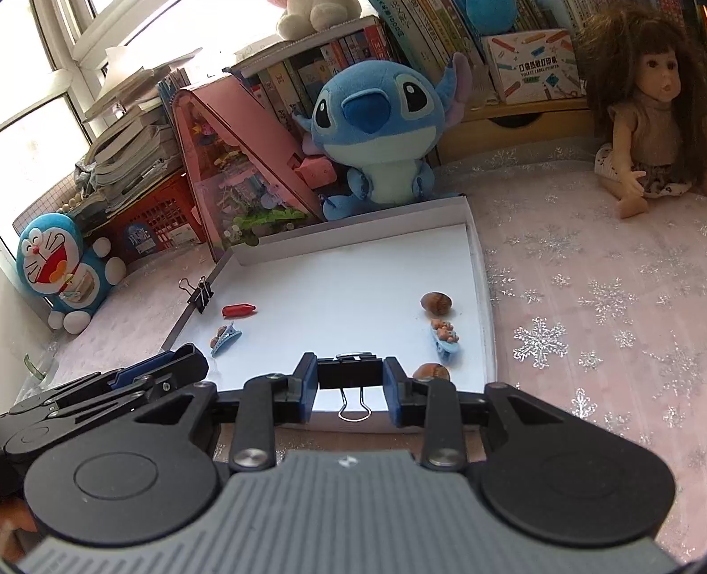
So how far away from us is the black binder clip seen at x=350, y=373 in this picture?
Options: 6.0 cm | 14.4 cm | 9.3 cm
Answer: 14.4 cm
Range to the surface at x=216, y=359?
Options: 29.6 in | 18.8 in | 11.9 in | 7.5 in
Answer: 11.9 in
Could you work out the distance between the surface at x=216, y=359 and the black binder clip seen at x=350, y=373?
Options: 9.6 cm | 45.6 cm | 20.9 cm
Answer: 20.9 cm
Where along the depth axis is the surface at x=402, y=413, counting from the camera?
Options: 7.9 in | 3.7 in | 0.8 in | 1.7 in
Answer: 3.7 in
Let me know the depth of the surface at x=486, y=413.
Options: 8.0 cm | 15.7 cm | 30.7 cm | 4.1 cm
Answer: 8.0 cm
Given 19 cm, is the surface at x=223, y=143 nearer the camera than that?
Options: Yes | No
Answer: No
